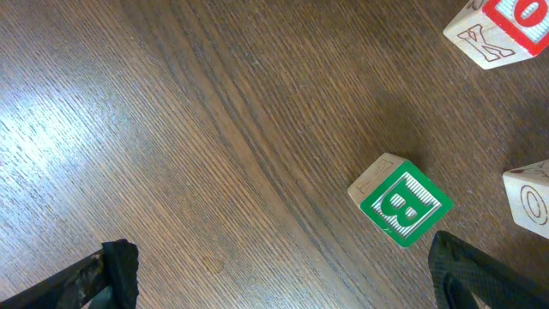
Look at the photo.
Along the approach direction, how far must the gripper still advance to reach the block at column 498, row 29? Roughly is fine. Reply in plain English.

Looking down the gripper's axis, the fingertips are behind the block at column 498, row 29 by 9cm.

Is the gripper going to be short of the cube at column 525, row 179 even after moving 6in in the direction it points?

nope

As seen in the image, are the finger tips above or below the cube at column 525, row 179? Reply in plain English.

In the image, the finger tips are below the cube at column 525, row 179.

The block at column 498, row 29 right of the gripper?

yep

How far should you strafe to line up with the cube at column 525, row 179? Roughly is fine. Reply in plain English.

Laterally, the cube at column 525, row 179 lies away from the gripper tips by 15cm right.

